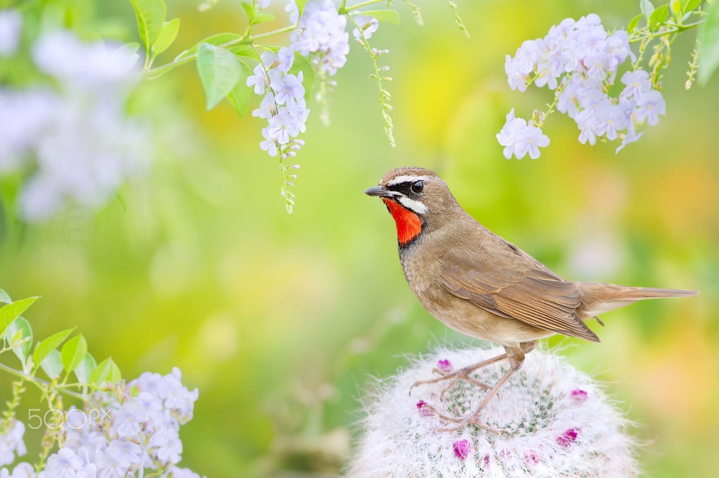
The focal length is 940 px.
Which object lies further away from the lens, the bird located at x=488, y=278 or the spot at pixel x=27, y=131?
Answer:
bird located at x=488, y=278
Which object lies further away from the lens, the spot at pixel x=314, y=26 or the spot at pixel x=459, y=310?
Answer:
spot at pixel x=459, y=310
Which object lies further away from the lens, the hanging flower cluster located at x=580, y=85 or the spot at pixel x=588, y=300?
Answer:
spot at pixel x=588, y=300
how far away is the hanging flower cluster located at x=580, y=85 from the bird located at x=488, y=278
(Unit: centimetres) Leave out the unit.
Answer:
10.2
